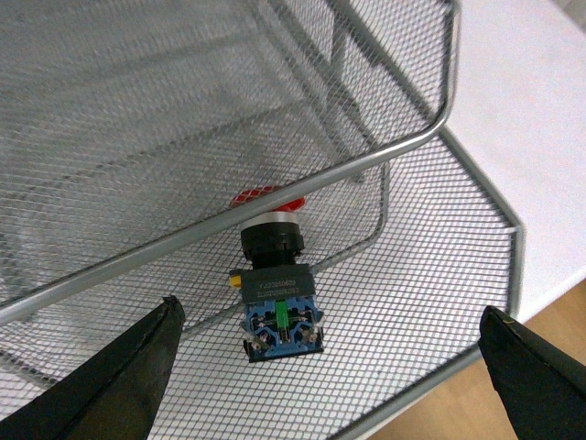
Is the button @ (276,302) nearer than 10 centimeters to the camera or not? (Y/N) N
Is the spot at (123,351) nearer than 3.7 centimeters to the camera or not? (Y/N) N
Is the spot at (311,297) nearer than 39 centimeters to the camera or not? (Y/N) Y
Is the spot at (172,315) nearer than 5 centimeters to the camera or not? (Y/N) N
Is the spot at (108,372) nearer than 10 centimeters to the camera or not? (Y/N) Y
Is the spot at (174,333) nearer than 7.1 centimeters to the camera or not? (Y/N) N
